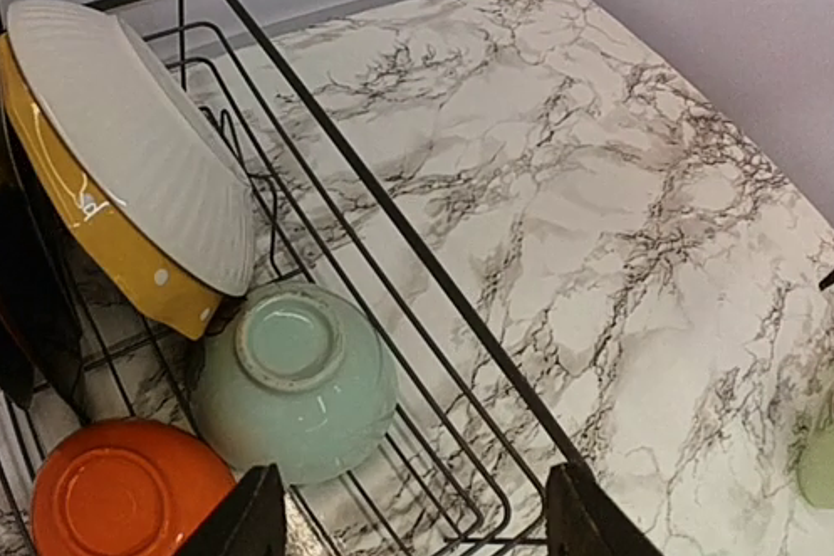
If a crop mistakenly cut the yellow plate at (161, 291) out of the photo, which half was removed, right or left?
left
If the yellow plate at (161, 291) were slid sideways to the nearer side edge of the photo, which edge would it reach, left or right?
left
